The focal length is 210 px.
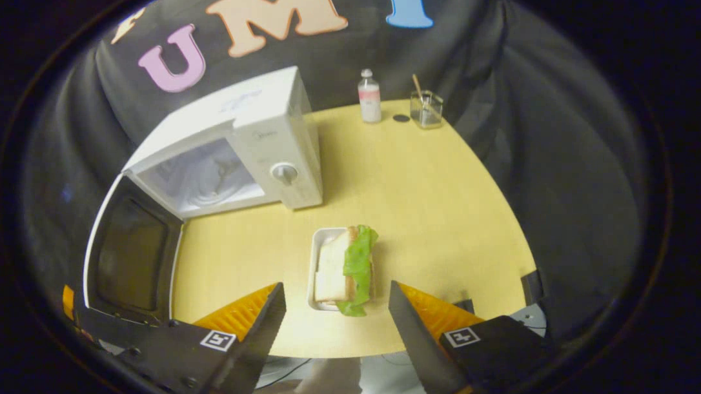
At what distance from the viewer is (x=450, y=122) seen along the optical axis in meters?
0.79

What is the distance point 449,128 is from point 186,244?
0.85 m

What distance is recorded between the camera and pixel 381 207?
42.4 cm

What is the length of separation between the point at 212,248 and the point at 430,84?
887 mm

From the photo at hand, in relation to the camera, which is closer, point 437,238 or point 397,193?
point 437,238

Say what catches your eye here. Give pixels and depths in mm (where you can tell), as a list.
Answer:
- bench (437, 205): 411 mm
- microwave (225, 147)
- sandwich (344, 269): 247 mm
- bottle (369, 97): 517 mm
- tray (316, 269)

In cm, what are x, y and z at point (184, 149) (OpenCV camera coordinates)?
(-28.4, -9.7, 26.4)

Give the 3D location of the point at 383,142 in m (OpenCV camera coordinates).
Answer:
(0.093, -0.172, 0.551)

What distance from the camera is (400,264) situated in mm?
345

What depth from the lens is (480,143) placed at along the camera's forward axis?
32.95 inches

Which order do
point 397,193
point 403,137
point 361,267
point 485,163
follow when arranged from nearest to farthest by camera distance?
1. point 361,267
2. point 397,193
3. point 403,137
4. point 485,163

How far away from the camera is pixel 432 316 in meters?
0.09

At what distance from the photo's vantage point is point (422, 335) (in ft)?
0.25

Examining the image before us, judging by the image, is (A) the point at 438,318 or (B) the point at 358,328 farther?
(B) the point at 358,328

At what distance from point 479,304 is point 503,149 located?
33.36 inches

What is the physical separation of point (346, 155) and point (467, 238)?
1.205 ft

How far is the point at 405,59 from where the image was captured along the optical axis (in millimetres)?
514

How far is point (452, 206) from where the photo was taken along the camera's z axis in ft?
1.33
